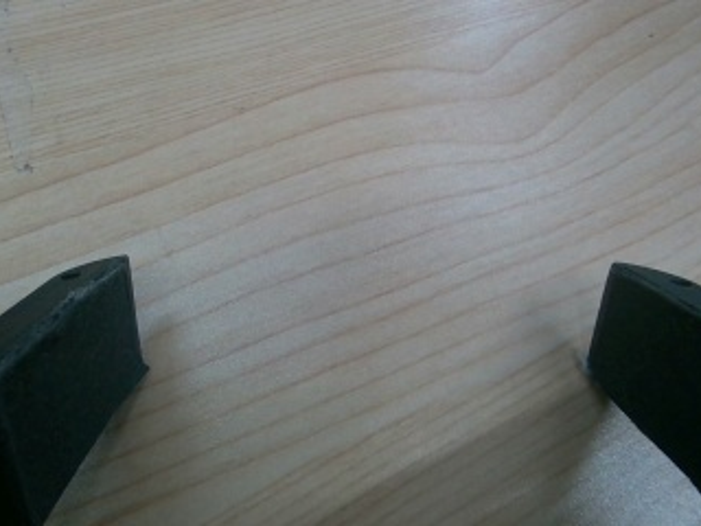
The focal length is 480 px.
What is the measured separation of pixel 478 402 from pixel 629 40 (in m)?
0.122

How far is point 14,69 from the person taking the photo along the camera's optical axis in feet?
0.417

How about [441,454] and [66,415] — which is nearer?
[66,415]

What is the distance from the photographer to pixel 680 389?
2.94 inches

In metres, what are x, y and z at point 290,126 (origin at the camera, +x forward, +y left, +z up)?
(0.126, 0.016, 0.037)

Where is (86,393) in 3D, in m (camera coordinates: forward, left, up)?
(0.069, 0.040, -0.020)

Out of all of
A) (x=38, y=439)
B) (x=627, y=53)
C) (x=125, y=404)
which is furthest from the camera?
(x=627, y=53)

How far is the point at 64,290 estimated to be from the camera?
70 mm

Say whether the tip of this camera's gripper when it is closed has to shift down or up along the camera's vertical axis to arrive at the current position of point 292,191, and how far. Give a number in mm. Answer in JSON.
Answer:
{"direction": "up", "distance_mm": 25}

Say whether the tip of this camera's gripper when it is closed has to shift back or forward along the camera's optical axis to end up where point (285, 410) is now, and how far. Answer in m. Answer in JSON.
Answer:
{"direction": "back", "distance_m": 0.017}

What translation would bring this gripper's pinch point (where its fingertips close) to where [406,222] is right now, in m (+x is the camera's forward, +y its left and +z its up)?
(0.003, -0.011, 0.017)

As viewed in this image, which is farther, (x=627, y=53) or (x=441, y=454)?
(x=627, y=53)

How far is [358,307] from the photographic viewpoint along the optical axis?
10.7cm

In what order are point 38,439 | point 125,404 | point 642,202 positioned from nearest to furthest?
1. point 38,439
2. point 125,404
3. point 642,202

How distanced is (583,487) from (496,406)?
22 mm

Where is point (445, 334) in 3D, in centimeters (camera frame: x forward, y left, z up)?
(10.6, -2.1, -1.6)

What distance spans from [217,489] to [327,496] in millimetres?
21

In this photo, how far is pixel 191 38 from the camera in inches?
5.40

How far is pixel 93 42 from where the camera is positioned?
134mm

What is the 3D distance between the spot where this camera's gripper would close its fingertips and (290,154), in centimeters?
4.1

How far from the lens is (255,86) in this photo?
0.131m

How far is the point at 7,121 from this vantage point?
0.394 feet

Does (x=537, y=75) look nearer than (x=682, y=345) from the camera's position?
No

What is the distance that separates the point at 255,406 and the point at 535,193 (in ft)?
0.280

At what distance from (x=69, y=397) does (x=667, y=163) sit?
14.7cm

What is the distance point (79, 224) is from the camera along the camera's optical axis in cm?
11.0

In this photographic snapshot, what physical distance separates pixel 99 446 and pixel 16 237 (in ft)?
0.177
